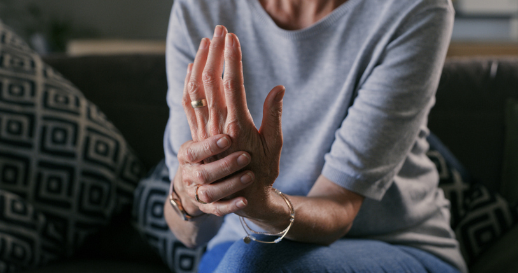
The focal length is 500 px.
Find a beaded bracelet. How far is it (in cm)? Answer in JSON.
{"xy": [280, 233], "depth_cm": 54.2}
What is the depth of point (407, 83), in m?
0.57
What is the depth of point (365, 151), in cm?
56.8
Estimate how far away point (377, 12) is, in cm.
60.8
